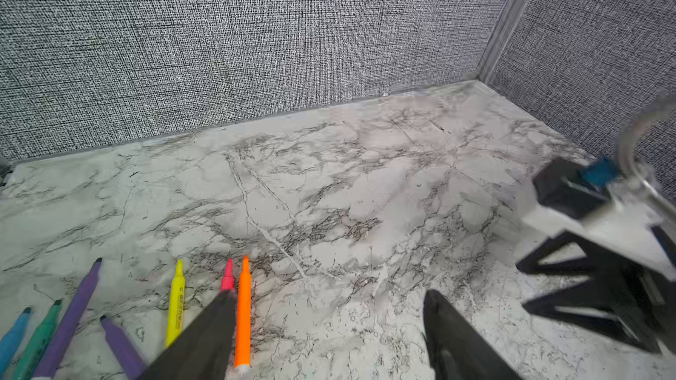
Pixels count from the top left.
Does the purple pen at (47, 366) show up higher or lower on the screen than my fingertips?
The purple pen at (47, 366) is lower in the shot.
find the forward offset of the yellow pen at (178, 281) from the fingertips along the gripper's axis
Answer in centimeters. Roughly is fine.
It's 15 centimeters.
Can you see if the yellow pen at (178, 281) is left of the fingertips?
Yes.
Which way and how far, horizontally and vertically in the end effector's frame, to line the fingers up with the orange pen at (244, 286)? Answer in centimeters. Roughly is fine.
Shift 10 centimeters to the left and 19 centimeters down.
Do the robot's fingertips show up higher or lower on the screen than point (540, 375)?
In the frame, the robot's fingertips appear higher than point (540, 375).
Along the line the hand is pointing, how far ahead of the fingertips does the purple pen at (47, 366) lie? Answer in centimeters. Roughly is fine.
It's 8 centimeters.
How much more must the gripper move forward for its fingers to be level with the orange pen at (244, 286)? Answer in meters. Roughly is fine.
0.15 meters or so.
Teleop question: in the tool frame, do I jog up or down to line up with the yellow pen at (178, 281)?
Shift down.
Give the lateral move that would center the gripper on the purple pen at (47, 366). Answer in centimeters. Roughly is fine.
Should be 28 centimeters to the left.
